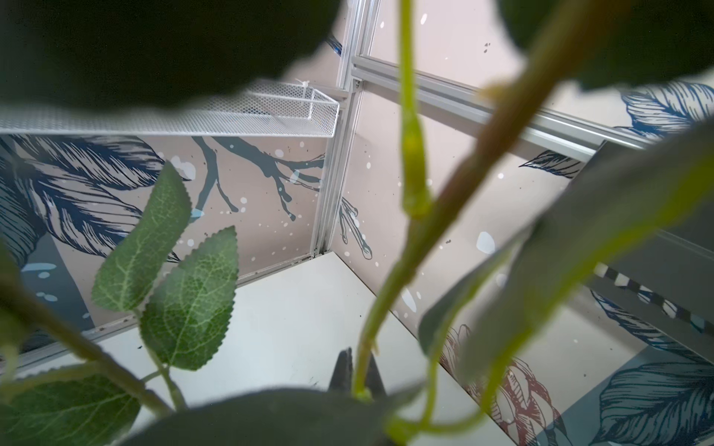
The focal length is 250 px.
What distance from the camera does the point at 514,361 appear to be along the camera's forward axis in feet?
1.318

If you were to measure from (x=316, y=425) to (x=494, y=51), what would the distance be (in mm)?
433

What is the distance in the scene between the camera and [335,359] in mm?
440

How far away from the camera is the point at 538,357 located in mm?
377

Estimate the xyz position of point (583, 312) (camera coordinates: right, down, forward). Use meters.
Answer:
(0.300, 0.115, 0.330)

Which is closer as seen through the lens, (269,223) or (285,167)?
(285,167)

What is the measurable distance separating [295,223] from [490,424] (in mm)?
530

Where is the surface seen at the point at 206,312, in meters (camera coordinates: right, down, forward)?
(-0.062, 0.037, 0.104)

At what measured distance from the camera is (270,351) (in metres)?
0.427

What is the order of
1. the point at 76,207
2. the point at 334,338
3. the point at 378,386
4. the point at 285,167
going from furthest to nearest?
the point at 285,167, the point at 334,338, the point at 76,207, the point at 378,386

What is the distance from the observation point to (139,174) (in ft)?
1.221

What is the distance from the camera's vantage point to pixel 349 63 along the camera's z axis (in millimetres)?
483

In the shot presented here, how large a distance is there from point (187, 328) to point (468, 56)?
17.28 inches

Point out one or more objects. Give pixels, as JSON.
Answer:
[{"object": "thin green stem", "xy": [386, 286]}]

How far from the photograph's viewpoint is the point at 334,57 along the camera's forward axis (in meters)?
0.479

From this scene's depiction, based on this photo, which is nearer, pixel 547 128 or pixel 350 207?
pixel 547 128

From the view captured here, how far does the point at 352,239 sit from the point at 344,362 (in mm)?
544

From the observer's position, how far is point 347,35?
1.530 feet
